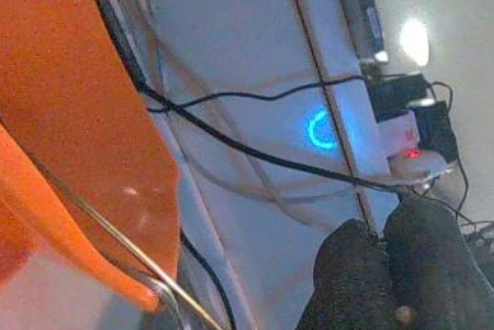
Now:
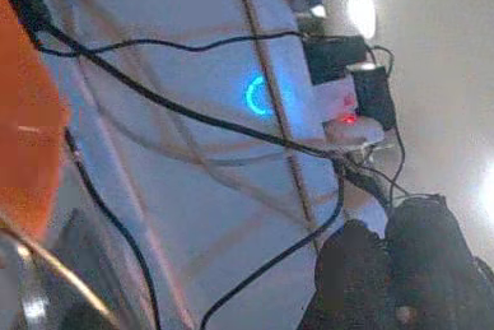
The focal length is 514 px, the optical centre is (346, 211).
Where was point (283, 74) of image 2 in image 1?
[349, 115]
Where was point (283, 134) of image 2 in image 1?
[350, 171]
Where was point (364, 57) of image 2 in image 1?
[425, 94]
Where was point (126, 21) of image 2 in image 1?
[209, 77]
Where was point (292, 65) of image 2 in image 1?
[357, 106]
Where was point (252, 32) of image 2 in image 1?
[320, 79]
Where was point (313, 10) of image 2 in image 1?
[377, 56]
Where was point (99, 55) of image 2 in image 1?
[186, 109]
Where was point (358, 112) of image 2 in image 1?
[421, 146]
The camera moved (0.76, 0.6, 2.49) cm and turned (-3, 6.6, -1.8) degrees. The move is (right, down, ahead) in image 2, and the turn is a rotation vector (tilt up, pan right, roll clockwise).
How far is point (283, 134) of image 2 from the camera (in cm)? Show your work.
Same point in image 1: (350, 171)
Lens distortion: small
Corrected for the turn = (350, 171) rotated by (3, -6.6, 1.8) degrees = (292, 143)
Parallax in x = 292 − 283 = 9 px, too small to triangulate
Estimated depth ≈ 50.9 cm
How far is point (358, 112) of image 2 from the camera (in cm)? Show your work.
Same point in image 1: (421, 146)
Lens distortion: small
Corrected for the turn = (421, 146) rotated by (3, -6.6, 1.8) degrees = (364, 121)
Parallax in y = 121 − 112 = 9 px, too small to triangulate
Estimated depth ≈ 55.6 cm
